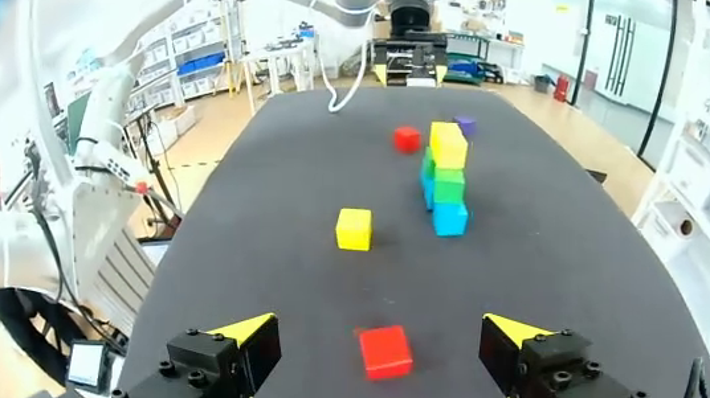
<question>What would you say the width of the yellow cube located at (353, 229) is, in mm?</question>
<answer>35</answer>
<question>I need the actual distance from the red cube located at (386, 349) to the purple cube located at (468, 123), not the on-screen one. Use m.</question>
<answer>0.434</answer>
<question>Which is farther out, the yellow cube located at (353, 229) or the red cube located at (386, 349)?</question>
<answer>yellow cube</answer>
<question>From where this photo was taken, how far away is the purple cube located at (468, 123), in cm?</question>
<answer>48.5</answer>
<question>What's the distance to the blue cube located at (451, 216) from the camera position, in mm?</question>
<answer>291</answer>
